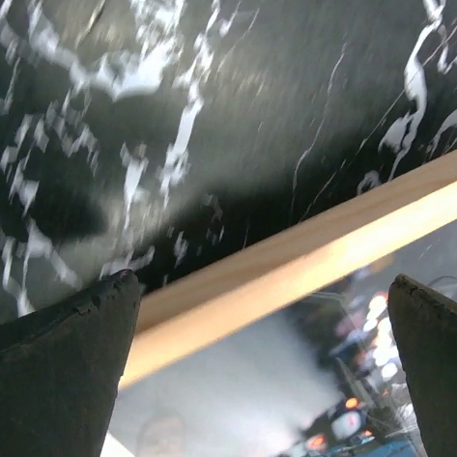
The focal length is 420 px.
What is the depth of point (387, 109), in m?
0.209
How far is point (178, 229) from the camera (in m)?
0.180
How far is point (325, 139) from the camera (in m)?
0.198
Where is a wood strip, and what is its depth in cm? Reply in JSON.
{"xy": [196, 311], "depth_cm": 16.1}
